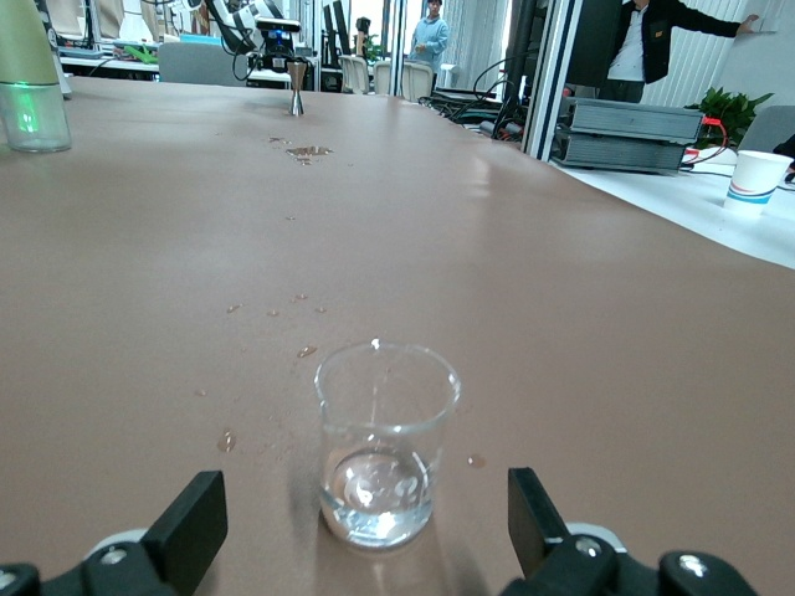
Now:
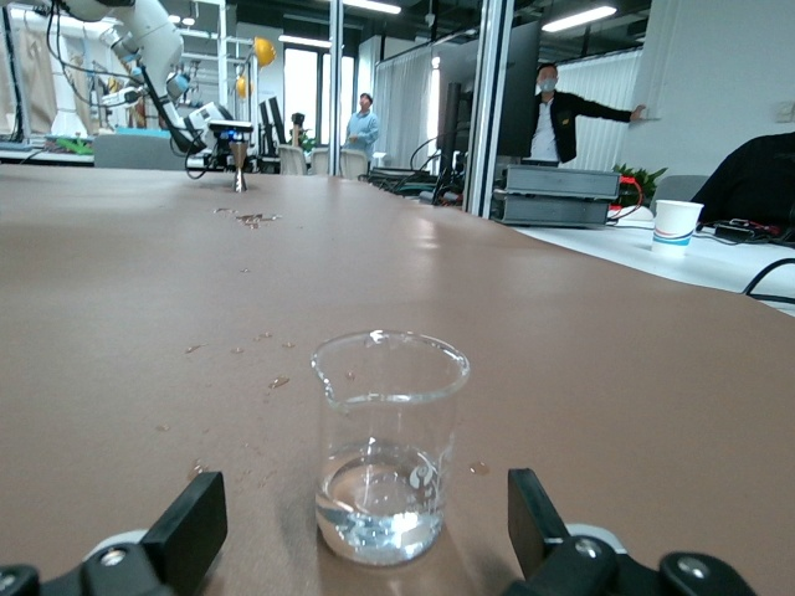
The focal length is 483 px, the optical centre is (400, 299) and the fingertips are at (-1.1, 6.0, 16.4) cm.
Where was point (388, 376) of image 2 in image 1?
[385, 394]
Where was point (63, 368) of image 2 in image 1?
[120, 323]
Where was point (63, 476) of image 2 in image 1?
[115, 436]
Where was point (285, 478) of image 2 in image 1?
[300, 454]
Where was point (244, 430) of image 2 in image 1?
[270, 400]
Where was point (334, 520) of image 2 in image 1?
[332, 507]
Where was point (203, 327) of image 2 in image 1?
[245, 284]
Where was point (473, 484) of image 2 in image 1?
[468, 477]
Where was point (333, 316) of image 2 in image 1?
[368, 277]
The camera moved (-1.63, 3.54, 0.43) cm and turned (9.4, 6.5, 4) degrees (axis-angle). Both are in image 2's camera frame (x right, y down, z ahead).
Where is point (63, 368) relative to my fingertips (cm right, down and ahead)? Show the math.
Match in image 1: (120, 323)
Lens distortion: small
Without the rotation = (120, 323) rotated by (-9.4, -6.5, -4) degrees = (38, 433)
Disparity in y = 433 − 368 = 65 px
Pixels from centre = 433 − 299 = 134 px
Depth = (focal length × move down − pixels from centre × move ahead) / disparity = (483 × 3.54 − 134 × 0.43) / 65 = (1709.82 − 57.62) / 65 = 1652.2 / 65 = 25.4 cm
Right of the camera ≈ -17.9 cm
Down from the camera ≈ 3.6 cm
Offset = (right, down, depth) − fingertips = (-17.9, 3.6, 25.4) − (-1.1, 6.0, 16.4) = (-16.8, -2.4, 9.0) cm
Between the fingers? no
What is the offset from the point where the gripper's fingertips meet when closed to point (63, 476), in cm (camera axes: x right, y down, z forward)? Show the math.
Match in image 1: (115, 436)
Lens distortion: small
Without the rotation = (115, 436) rotated by (-9.4, -6.5, -4) degrees = (26, 568)
Disparity in y = 568 − 476 = 92 px
Pixels from centre = 568 − 299 = 269 px
Depth = (focal length × move down − pixels from centre × move ahead) / disparity = (483 × 3.54 − 269 × 0.43) / 92 = (1709.82 − 115.67) / 92 = 1594.15 / 92 = 17.3 cm
Right of the camera = (x − centre x) × depth / focal length = (63 − 400) × 17.3 / 483 = -12.1 cm
Down from the camera = (y − centre y) × depth / focal length = (476 − 299) × 17.3 / 483 = 6.3 cm
Offset = (right, down, depth) − fingertips = (-12.1, 6.3, 17.3) − (-1.1, 6.0, 16.4) = (-11.0, 0.3, 0.9) cm
Between the fingers? no
